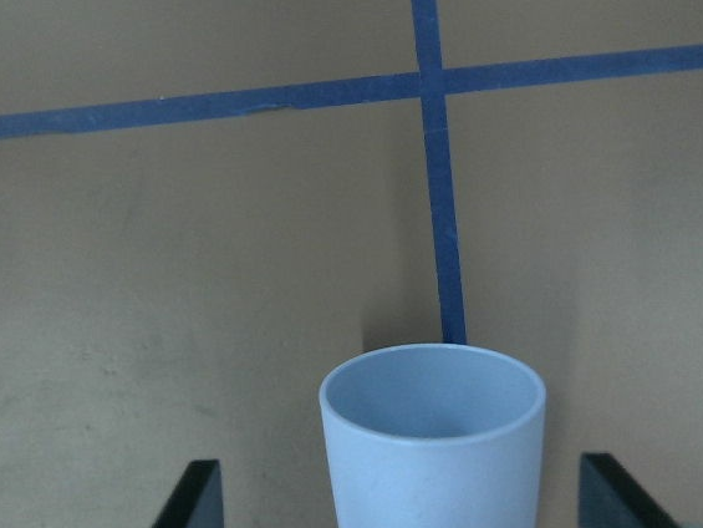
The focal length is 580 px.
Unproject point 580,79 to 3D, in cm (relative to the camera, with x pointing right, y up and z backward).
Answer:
(9.2, 7.5, -23.2)

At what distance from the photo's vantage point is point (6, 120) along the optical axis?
22.5 cm

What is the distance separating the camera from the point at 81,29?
0.222 m

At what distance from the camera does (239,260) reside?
0.236 meters

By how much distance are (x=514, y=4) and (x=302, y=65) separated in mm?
87

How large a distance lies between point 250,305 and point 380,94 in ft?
0.329

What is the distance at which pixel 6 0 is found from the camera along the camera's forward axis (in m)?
0.219

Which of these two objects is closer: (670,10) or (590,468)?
(590,468)

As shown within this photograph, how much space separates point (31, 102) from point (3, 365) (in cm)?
10.7

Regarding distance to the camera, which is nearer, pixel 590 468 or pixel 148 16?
pixel 590 468

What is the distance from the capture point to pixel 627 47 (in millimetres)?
231

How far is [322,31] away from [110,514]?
0.719 feet

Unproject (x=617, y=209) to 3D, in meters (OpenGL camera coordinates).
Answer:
(0.111, 0.022, -0.240)

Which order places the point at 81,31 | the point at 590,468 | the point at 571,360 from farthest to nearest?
the point at 571,360, the point at 81,31, the point at 590,468

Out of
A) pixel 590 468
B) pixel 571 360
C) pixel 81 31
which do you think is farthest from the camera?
pixel 571 360

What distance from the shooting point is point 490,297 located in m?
0.242

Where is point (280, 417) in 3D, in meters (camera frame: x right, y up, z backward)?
(-0.030, -0.065, -0.245)

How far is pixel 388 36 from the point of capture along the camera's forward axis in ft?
0.744

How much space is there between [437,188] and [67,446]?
188 mm

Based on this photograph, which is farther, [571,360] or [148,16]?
[571,360]

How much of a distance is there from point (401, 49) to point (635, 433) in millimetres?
192

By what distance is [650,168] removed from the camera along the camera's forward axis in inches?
9.37

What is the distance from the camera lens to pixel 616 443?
0.253 m
